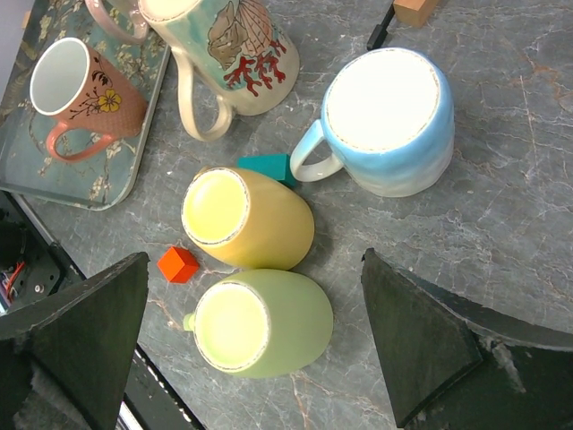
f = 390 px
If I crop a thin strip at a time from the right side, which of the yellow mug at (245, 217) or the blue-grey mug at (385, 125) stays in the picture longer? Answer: the yellow mug
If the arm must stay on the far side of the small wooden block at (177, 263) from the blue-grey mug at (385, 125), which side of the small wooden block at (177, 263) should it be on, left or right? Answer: left
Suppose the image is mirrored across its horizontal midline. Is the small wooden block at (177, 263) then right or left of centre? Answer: left
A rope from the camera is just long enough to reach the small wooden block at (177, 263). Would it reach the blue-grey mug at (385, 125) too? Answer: yes
